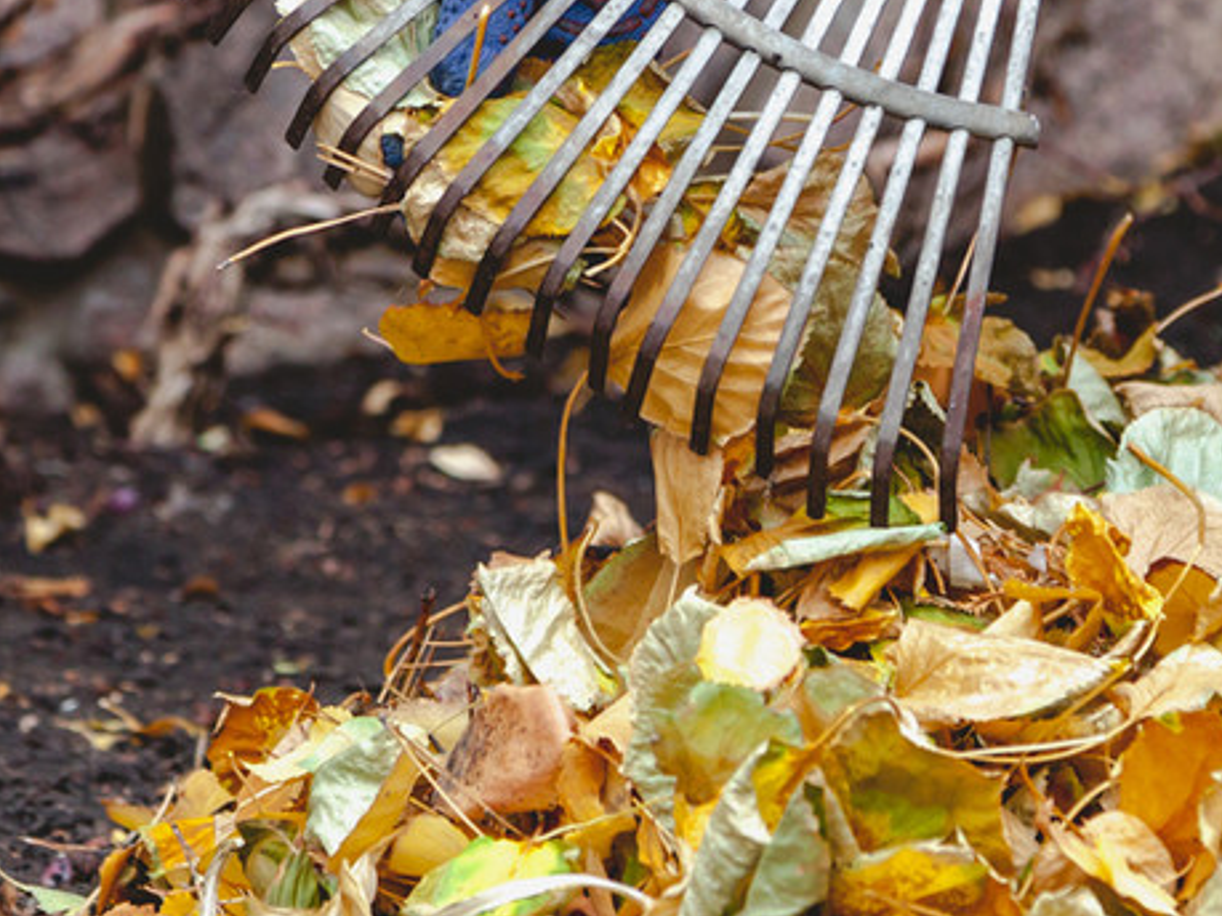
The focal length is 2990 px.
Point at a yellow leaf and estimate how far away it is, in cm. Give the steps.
Position in the image: (986, 677)
Opposite edges: (890, 672), (1114, 677)
Size in the image = √((1114 − 890)² + (677 − 672)²) = 224 px
Real size ≈ 8.5 cm
Depth = focal length × real size ÷ size in the image = 2990 × 8.5 ÷ 224 = 113.5 cm
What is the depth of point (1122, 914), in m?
1.093
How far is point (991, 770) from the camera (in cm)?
111.5
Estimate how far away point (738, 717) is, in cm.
109.8
